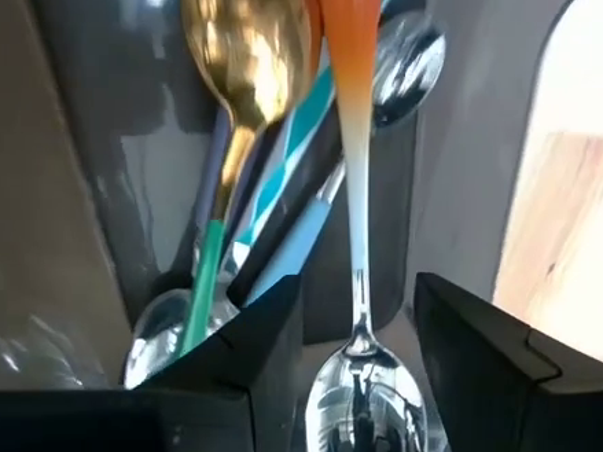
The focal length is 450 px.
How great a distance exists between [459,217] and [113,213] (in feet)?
0.47

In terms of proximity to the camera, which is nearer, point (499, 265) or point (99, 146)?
point (99, 146)

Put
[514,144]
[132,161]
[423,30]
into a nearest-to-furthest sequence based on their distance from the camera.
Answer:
[423,30], [132,161], [514,144]

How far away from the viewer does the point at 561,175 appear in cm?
19.6

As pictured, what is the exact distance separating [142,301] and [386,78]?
0.418 feet

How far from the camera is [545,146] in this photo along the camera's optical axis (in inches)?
7.38

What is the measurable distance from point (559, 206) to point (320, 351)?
13.2cm

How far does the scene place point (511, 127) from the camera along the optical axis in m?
0.18

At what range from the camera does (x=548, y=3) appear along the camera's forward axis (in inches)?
6.24

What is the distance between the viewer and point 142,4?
0.14 metres

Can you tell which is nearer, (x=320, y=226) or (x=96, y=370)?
(x=320, y=226)

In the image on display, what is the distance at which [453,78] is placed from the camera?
168 mm

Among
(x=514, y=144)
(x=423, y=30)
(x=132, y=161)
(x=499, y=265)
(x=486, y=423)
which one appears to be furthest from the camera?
(x=499, y=265)

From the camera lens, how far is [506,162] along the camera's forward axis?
0.620ft

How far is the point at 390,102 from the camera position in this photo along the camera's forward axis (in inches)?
5.89

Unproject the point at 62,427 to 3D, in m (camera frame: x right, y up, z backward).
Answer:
(-0.019, -0.016, -0.037)

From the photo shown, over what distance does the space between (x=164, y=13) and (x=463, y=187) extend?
0.13 metres

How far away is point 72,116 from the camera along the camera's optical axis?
5.92 inches

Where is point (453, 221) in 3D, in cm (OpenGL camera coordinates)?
(7.0, 0.2, -20.0)

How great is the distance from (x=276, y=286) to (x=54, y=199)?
0.11m

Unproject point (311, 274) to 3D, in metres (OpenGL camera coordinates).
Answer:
(0.004, -0.020, -0.188)

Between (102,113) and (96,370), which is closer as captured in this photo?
(102,113)
